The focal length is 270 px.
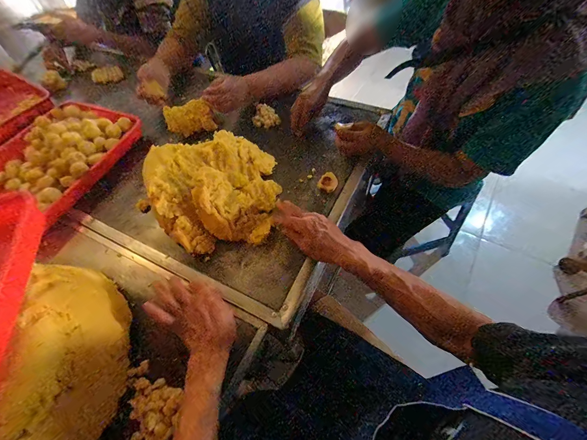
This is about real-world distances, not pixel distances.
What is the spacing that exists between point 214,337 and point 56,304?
219 mm

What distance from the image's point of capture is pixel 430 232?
120.5cm

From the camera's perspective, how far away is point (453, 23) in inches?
19.71

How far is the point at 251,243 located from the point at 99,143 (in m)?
0.470

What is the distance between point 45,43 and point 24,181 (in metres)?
0.609

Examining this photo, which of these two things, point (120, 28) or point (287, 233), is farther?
point (120, 28)

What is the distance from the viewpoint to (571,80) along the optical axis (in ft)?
1.822

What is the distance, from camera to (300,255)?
507 millimetres

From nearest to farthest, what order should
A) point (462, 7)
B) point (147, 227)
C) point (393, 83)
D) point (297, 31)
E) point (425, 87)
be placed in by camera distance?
point (462, 7) → point (147, 227) → point (425, 87) → point (297, 31) → point (393, 83)

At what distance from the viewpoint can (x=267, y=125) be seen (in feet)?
2.351

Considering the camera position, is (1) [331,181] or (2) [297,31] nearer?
(1) [331,181]

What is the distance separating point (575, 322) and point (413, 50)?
1320 millimetres

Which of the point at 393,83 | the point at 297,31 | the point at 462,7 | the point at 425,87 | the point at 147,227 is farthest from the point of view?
the point at 393,83

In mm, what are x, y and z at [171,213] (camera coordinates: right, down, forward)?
(-227, -13, 511)

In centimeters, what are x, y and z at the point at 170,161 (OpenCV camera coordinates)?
(-23.7, -11.3, 53.1)

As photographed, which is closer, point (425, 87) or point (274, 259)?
point (274, 259)

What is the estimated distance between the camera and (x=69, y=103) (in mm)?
770

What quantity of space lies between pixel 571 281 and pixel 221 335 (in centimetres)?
147.9

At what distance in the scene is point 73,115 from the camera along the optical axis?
0.755 metres

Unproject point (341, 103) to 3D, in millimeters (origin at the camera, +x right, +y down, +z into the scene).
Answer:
(128, -310, 729)

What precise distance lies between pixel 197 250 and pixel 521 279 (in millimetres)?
1553

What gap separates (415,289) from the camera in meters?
0.437

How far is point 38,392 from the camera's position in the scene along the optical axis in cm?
32.8
